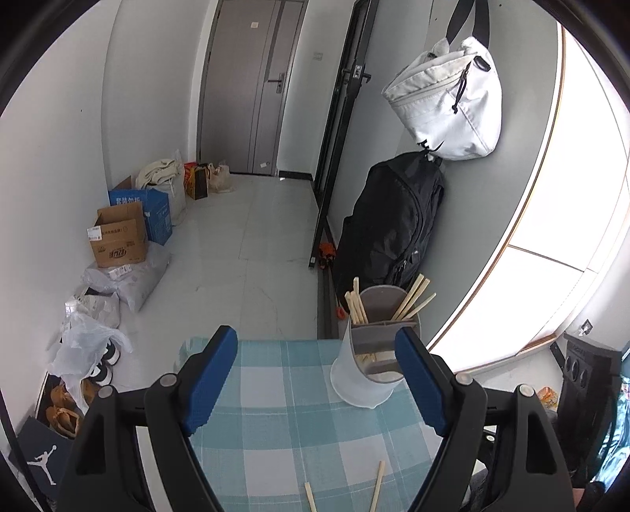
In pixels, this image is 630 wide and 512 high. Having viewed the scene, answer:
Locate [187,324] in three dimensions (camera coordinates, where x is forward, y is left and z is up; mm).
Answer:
(882, 521, -228)

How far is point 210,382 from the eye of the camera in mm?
78

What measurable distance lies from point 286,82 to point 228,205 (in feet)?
4.424

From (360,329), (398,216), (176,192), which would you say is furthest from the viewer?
(176,192)

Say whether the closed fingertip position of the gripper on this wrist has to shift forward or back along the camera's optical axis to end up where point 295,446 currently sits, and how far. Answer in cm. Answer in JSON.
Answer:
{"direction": "forward", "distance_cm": 15.7}

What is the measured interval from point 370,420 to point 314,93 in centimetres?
248.4

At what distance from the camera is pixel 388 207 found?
1.695 feet

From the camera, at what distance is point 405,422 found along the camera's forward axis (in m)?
0.336

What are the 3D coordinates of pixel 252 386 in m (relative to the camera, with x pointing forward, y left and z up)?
(0.354, 0.102, -0.193)

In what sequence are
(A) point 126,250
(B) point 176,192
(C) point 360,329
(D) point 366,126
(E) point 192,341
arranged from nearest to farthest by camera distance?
(C) point 360,329, (E) point 192,341, (A) point 126,250, (D) point 366,126, (B) point 176,192

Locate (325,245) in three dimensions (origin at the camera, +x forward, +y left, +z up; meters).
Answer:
(1.349, -0.061, 0.128)

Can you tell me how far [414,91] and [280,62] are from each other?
2183 mm

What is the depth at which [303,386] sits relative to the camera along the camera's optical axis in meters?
0.373

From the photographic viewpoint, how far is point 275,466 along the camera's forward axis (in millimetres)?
255

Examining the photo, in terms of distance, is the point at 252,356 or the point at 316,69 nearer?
the point at 252,356

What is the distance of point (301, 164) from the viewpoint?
7.783ft

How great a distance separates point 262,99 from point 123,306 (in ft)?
6.951

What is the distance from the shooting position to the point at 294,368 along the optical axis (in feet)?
1.308

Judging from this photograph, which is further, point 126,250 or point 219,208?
point 219,208

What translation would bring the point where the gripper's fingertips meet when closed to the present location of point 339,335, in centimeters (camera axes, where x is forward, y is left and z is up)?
(85.6, -10.4, -24.3)

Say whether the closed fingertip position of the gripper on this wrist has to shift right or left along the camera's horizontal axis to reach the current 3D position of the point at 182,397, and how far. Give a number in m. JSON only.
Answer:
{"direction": "left", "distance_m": 0.044}

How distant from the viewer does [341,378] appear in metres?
0.342

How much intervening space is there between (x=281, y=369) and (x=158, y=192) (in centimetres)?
123.7

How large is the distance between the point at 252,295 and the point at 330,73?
7.037 feet

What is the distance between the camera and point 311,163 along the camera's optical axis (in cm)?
237.3

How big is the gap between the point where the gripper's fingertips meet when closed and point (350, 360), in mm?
202

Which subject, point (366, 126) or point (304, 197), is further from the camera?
point (304, 197)
